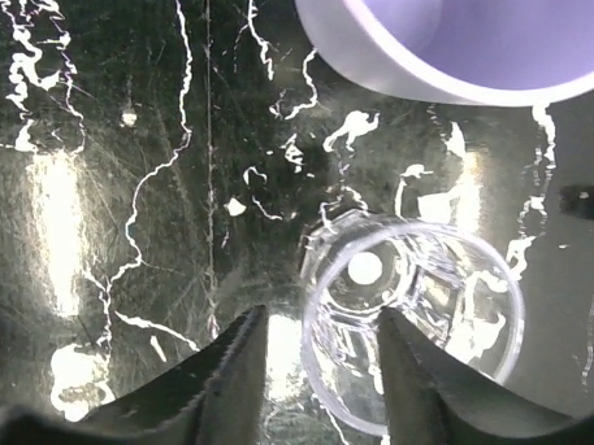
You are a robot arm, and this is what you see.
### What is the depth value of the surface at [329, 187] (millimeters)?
It's 199 millimeters away.

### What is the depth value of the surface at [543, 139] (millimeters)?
It's 205 millimeters away.

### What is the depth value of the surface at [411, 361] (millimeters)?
It's 97 millimeters away.

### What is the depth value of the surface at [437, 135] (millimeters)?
It's 200 millimeters away.

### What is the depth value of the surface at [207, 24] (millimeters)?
It's 184 millimeters away.

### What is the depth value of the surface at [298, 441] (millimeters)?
It's 218 millimeters away.

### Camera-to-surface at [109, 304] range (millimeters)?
198 millimeters from the camera.

